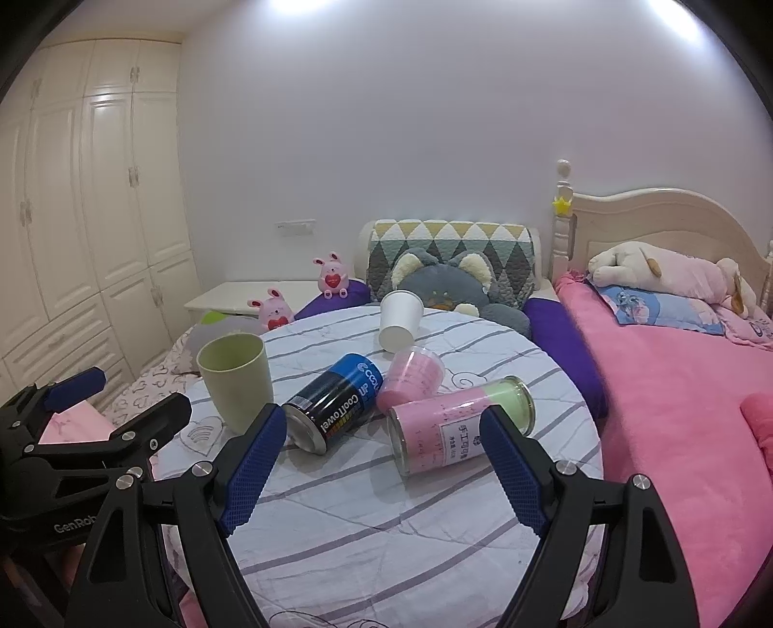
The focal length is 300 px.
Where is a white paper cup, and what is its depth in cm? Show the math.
Pixel: (400, 320)
Opposite edges: (379, 320), (419, 323)
Size in the image = √((419 - 379)² + (323 - 320)²) = 40 px
True size ≈ 6.0 cm
Distance = focal length × true size / size in the image = 300 × 6.0 / 40 = 45.0 cm
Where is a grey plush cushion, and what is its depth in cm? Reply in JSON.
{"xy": [449, 284], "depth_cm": 98.0}
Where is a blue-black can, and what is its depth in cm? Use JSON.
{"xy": [335, 400], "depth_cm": 28.4}
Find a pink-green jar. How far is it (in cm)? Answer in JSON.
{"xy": [459, 428], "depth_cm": 23.4}
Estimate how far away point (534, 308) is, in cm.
89.6
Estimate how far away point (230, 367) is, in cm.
31.6
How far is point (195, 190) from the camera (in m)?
1.53
